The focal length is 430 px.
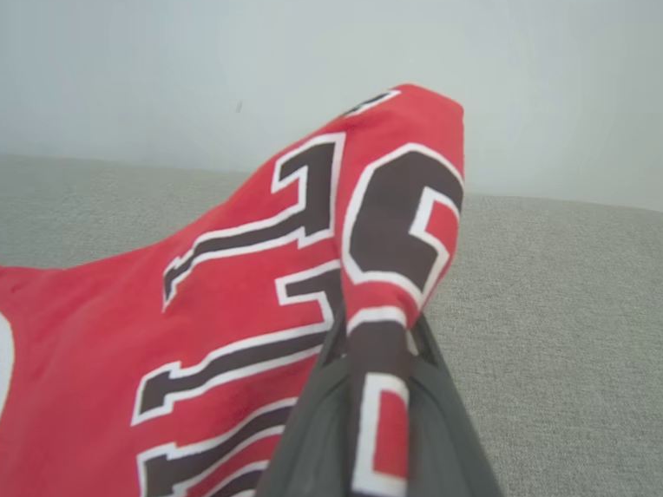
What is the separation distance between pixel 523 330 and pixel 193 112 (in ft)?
1.399

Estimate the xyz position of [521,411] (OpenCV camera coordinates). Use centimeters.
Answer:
(8.4, 7.2, 17.3)

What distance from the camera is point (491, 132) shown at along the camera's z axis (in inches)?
17.64

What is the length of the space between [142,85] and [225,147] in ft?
0.327

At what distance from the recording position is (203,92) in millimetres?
488

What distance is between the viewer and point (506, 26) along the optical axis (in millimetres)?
397

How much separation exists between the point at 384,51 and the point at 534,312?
0.313 metres

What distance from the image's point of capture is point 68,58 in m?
0.495

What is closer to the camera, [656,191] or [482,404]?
[482,404]

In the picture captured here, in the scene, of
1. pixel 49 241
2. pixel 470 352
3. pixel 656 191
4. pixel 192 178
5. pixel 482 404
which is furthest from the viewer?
pixel 656 191

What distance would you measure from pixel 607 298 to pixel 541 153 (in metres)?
0.261

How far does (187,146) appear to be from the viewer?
0.525 m

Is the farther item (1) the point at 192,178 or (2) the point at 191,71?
(2) the point at 191,71

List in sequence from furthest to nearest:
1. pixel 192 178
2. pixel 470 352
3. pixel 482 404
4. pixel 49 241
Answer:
pixel 192 178, pixel 49 241, pixel 470 352, pixel 482 404

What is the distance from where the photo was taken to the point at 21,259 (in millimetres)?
273

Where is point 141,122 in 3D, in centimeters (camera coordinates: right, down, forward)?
(-20.7, -13.8, 51.9)

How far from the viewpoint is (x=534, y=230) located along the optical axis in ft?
0.998

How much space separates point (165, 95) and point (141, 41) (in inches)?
2.09

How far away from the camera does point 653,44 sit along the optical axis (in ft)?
1.232

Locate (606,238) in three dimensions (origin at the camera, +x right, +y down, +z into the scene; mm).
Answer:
(210, -10, 300)

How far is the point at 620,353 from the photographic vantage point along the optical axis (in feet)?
0.651

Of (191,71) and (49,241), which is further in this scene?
(191,71)

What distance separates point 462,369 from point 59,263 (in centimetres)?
23.6
